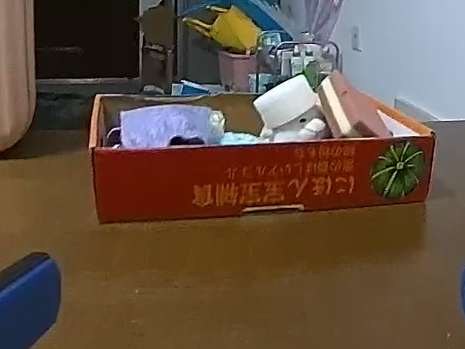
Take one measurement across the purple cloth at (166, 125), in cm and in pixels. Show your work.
Actual size ≈ 10.9 cm
Edges: (117, 128), (223, 122)
Size in the image = √((223 − 117)² + (128 − 122)²) = 106 px
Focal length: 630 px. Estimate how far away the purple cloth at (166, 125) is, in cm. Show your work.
Distance = focal length × actual size ÷ size in the image = 630 × 10.9 ÷ 106 = 64.8 cm
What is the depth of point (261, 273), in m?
0.475
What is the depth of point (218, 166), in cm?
56.1
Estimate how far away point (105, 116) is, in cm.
74.9
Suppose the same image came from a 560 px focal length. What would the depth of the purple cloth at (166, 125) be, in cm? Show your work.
Distance = focal length × actual size ÷ size in the image = 560 × 10.9 ÷ 106 = 57.6 cm
